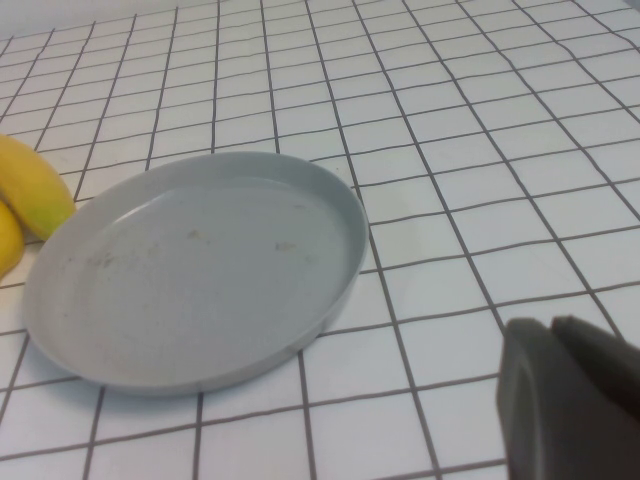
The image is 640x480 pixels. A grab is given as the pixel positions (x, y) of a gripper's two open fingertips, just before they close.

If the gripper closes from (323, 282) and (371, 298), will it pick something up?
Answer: Yes

